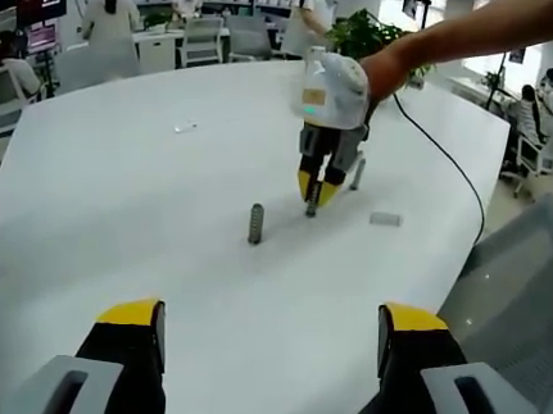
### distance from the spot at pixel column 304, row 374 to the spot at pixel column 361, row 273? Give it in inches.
approx 5.8 inches

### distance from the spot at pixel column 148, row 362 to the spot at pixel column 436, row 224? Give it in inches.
approx 18.1 inches

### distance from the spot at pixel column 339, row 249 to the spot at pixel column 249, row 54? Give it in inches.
approx 85.9 inches

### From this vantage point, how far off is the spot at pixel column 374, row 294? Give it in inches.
Roughly 11.7 inches from the viewpoint.

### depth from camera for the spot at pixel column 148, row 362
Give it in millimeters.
72 millimeters, roughly.

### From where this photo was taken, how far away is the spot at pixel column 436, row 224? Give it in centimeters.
Maybe 40.5 centimeters.

